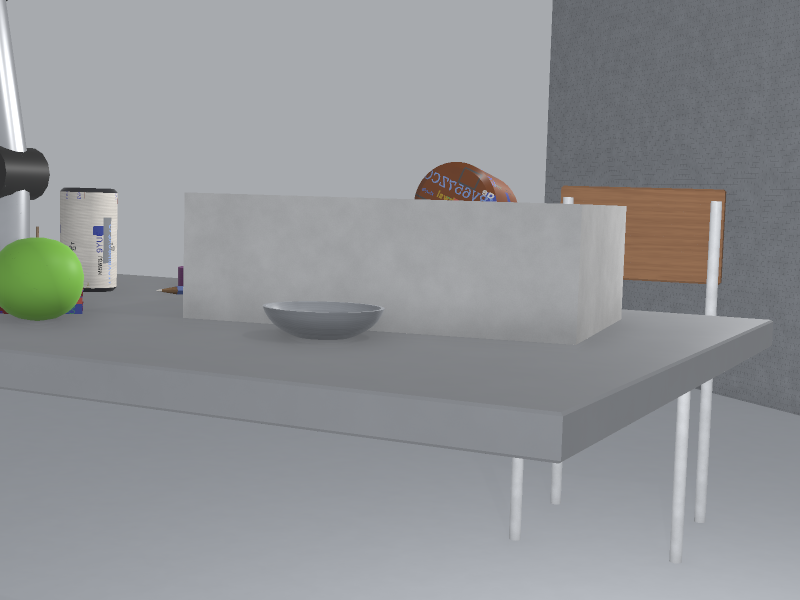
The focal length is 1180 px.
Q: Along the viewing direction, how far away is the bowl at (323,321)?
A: Measured from the camera, the bowl at (323,321) is 0.96 m away.
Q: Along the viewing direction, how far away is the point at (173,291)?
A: Measured from the camera, the point at (173,291) is 1.38 m away.
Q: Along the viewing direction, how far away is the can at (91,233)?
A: Measured from the camera, the can at (91,233) is 1.38 m away.
